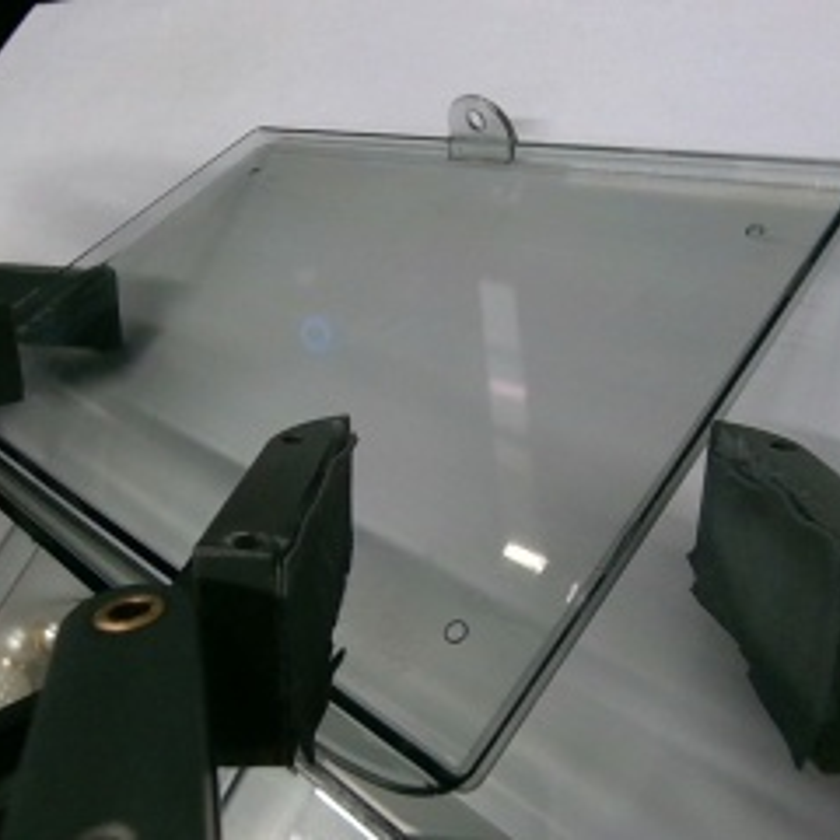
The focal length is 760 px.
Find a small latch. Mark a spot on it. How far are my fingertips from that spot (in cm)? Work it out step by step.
Where the fingertips would meet: pixel (510, 464), depth ≈ 11.2 cm
Small latch: pixel (484, 138), depth ≈ 19.2 cm
Forward = object depth - fingertip depth = 19.2 - 11.2 = 8.0 cm
Right of the fingertips ≈ 0.0 cm
Down from the fingertips ≈ -7.8 cm
Total distance = √(forward² + right² + down²) = √(8.0² + 0.0² + (-7.8)²) = 11.2 cm
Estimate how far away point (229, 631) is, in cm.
6.7
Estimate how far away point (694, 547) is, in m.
0.119
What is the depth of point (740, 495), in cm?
8.6
